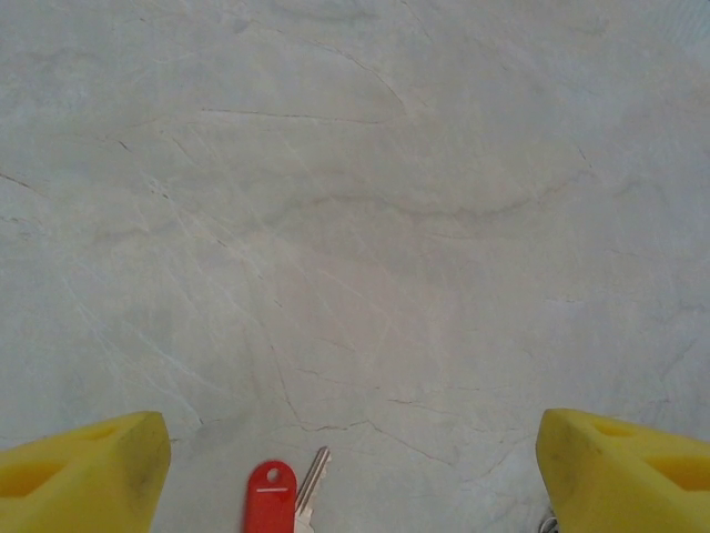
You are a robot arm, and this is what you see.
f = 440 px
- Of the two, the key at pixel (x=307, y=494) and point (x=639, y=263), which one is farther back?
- Point (x=639, y=263)
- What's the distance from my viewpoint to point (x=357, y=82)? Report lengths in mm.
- 248 millimeters
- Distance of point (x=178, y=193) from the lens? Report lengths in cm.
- 19.7 centimeters
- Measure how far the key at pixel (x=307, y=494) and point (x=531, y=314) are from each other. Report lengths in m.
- 0.177 meters
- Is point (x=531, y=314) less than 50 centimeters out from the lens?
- Yes
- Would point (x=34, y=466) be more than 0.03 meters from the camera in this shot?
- Yes
